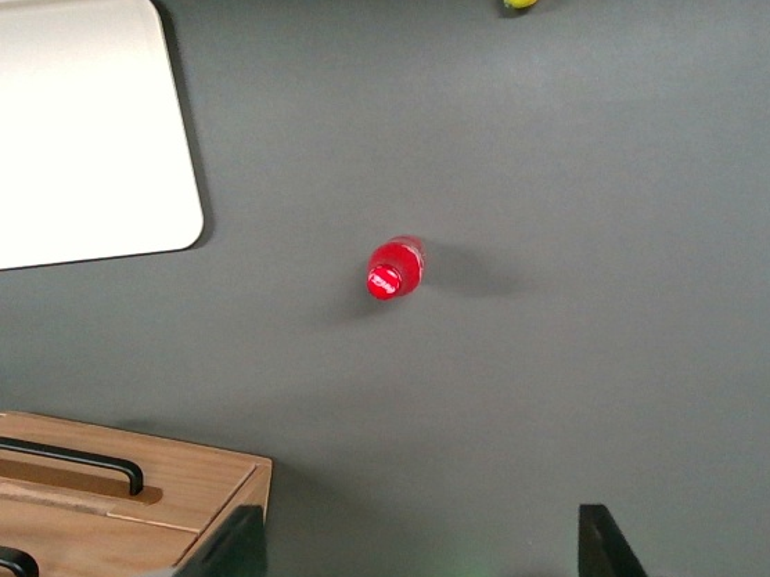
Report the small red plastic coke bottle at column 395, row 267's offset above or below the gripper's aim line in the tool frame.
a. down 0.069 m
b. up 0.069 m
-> b. up 0.069 m
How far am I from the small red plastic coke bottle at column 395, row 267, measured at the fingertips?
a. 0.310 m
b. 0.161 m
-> a. 0.310 m
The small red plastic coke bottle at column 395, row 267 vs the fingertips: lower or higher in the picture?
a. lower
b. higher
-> b. higher
